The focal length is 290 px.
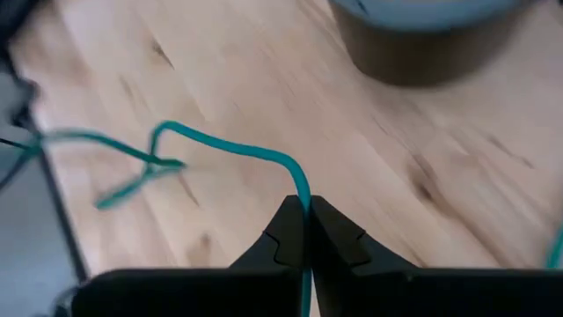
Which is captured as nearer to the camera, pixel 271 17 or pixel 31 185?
pixel 271 17

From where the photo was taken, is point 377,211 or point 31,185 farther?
point 31,185

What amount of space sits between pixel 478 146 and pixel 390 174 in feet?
0.166

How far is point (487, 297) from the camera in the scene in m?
0.035

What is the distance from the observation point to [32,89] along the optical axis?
1.156ft

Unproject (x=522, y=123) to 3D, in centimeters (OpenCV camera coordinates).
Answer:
(13.2, -1.8, 15.4)

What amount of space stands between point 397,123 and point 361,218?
0.211 ft

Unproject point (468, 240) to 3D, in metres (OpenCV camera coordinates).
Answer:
(0.104, 0.047, 0.157)

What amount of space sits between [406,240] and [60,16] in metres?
0.457

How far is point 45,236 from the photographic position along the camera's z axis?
30.7 centimetres

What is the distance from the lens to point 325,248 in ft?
0.259

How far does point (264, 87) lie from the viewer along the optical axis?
0.222 metres

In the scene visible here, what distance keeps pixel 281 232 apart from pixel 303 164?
0.131 metres

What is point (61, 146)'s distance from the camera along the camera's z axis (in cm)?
31.7

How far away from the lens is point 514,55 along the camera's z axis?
0.523ft

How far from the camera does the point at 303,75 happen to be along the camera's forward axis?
21.0cm

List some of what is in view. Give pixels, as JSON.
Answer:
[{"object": "green cord", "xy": [305, 202]}]

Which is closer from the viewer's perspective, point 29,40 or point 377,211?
point 377,211
